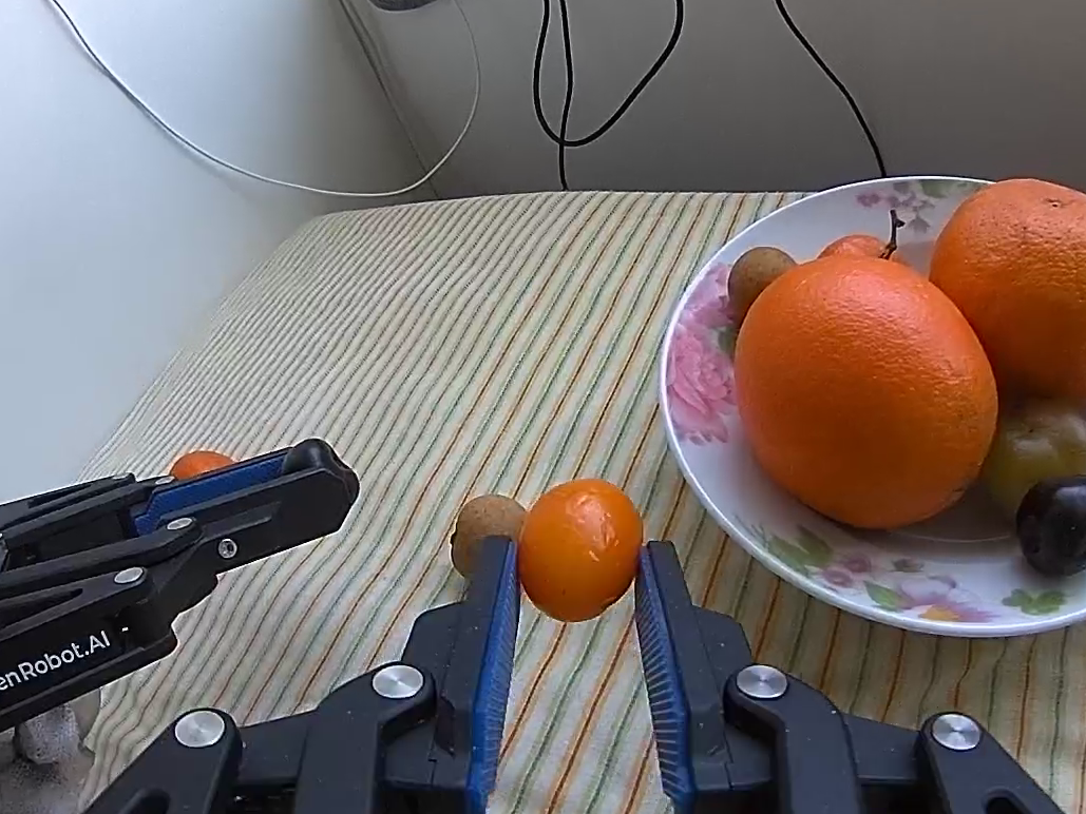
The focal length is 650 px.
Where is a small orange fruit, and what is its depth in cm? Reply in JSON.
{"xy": [579, 539], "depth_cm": 11.4}
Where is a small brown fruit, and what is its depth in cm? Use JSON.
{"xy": [756, 263], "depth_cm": 19.3}
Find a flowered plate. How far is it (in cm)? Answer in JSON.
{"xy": [955, 577], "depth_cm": 12.8}
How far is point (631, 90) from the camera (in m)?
0.429
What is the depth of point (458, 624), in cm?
9.2
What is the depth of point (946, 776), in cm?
5.6
